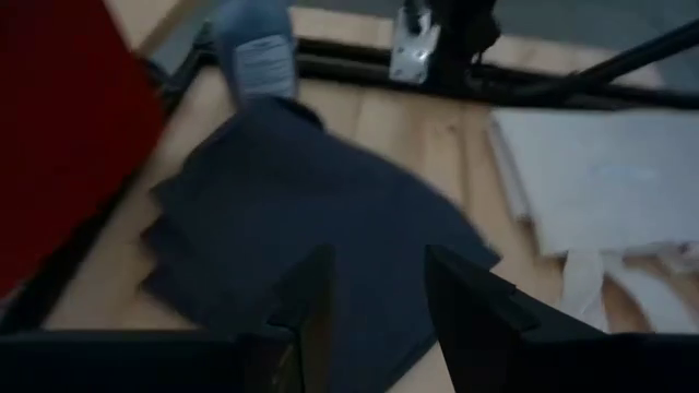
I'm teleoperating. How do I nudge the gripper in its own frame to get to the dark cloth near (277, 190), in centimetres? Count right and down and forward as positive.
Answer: (-8.6, 5.8, 24.4)
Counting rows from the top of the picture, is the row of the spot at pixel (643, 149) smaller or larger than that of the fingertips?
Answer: Smaller
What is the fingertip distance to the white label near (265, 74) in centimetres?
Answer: 36.3
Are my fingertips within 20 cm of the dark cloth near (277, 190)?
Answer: No
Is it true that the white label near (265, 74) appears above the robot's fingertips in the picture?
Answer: Yes
